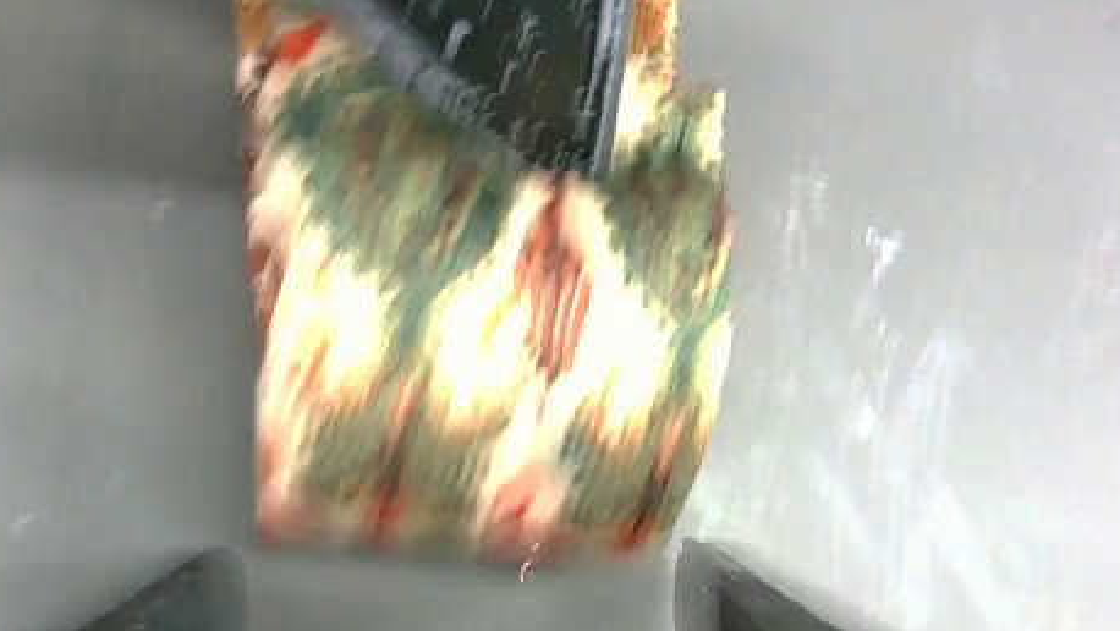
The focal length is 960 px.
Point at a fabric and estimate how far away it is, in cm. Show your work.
Pixel: (495, 333)
Edges: (249, 226), (723, 204)
Size in the image = sqrt((723 - 249)^2 + (226 - 204)^2) = 475 px
Physical size ≈ 5.8 cm
Distance from the camera = focal length * physical size / size in the image = 960 * 5.8 / 475 = 11.7 cm
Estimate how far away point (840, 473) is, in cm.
16.2
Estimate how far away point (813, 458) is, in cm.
16.2
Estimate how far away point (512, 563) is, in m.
0.159
